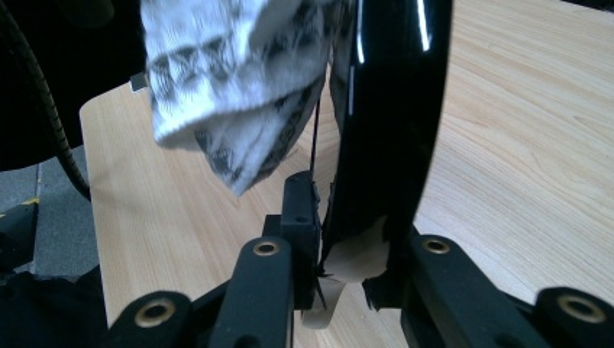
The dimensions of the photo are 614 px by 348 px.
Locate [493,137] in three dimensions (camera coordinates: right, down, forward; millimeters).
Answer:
(166, -33, 279)

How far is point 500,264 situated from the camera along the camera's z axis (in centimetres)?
21.0

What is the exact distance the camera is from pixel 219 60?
8.7 centimetres

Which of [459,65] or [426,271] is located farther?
[459,65]

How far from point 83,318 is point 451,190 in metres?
0.363

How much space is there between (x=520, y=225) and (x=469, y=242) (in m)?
0.039

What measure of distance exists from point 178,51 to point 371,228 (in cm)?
7.4

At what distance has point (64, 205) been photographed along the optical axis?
123.3 centimetres

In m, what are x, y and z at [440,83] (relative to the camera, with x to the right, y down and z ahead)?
(0.020, -0.014, 0.047)

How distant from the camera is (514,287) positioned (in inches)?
7.84

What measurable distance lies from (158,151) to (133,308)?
0.326 meters

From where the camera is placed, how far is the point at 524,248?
0.213 metres

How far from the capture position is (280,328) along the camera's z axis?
5.0cm

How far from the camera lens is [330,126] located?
0.322 meters

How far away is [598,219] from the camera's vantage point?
0.713 feet

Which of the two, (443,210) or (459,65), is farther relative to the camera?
(459,65)

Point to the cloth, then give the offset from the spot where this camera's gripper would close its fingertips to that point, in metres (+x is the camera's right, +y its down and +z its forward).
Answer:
(232, 87), offset (-0.030, -0.031, -0.024)

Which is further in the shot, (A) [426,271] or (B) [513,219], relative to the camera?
(B) [513,219]
